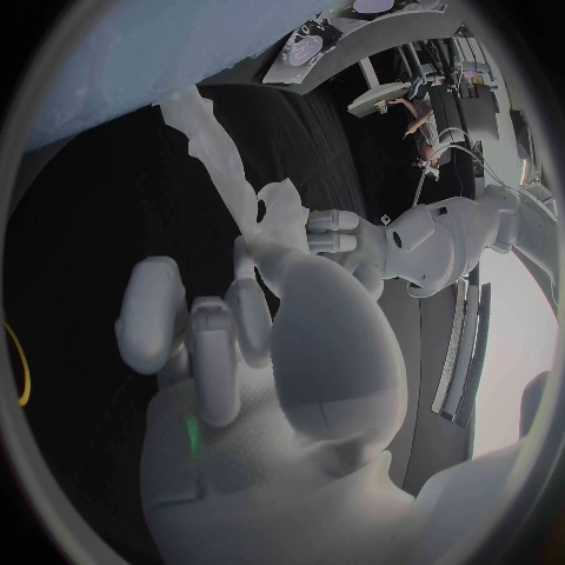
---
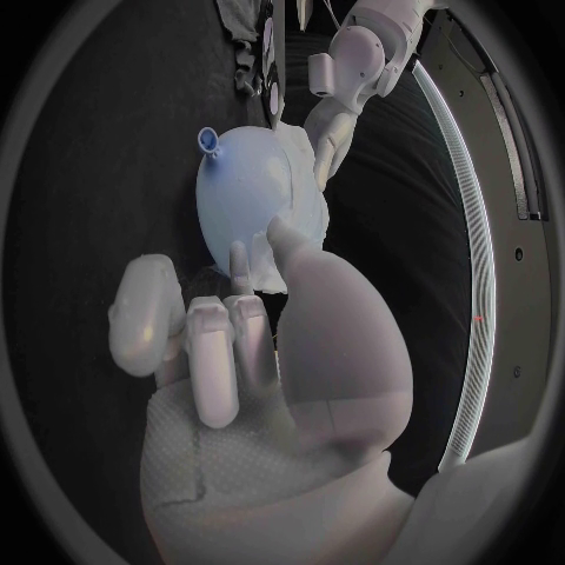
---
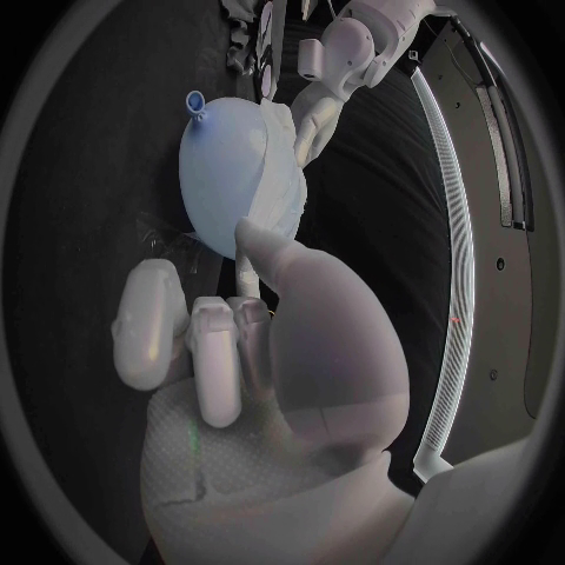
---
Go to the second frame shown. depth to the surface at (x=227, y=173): 12 cm
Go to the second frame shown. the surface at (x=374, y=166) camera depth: 81 cm
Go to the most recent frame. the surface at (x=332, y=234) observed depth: 81 cm
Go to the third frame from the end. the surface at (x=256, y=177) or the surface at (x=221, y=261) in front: the surface at (x=221, y=261)
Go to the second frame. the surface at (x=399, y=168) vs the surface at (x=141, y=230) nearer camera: the surface at (x=141, y=230)
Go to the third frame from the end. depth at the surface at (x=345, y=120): 168 cm
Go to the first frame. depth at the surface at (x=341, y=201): 146 cm
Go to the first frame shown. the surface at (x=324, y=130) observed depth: 122 cm
